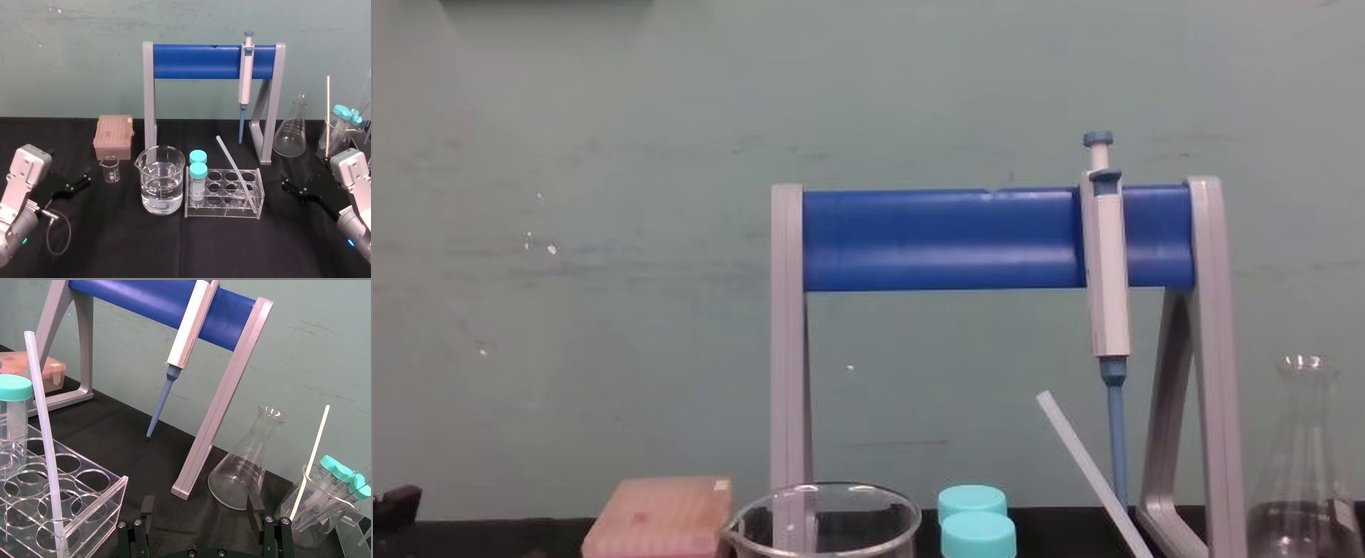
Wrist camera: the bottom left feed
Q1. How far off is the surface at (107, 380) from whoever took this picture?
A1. approximately 0.848 meters

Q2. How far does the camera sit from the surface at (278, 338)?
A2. approximately 0.625 meters

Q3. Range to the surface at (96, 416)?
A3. approximately 0.441 meters

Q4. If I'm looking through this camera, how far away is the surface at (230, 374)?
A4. approximately 0.292 meters

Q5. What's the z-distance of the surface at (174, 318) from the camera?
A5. approximately 0.303 meters

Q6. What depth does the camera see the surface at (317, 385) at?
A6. approximately 0.634 meters

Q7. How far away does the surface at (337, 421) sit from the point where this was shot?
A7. approximately 0.647 meters

